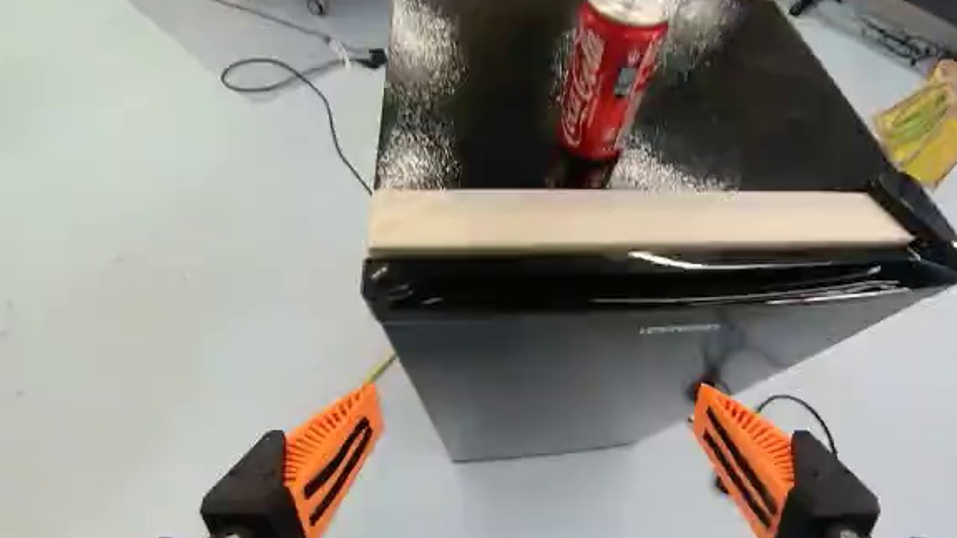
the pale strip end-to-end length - 43.3 cm
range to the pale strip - 31.5 cm
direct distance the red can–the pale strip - 10.1 cm
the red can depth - 27.8 cm
